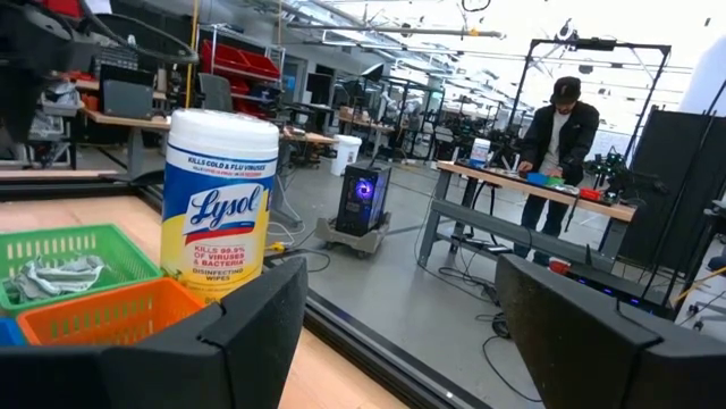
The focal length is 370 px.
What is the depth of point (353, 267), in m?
2.561
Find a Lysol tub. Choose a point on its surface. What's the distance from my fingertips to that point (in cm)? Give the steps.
Where the fingertips would meet: pixel (400, 268), depth ≈ 10.9 cm
Lysol tub: pixel (221, 198), depth ≈ 33.8 cm
Forward = object depth - fingertip depth = 33.8 - 10.9 = 22.9 cm
Right of the fingertips ≈ -14.3 cm
Down from the fingertips ≈ -2.6 cm
Distance = √(forward² + right² + down²) = √(22.9² + (-14.3)² + (-2.6)²) = 27.1 cm
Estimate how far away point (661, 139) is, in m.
2.368
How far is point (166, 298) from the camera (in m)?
0.347
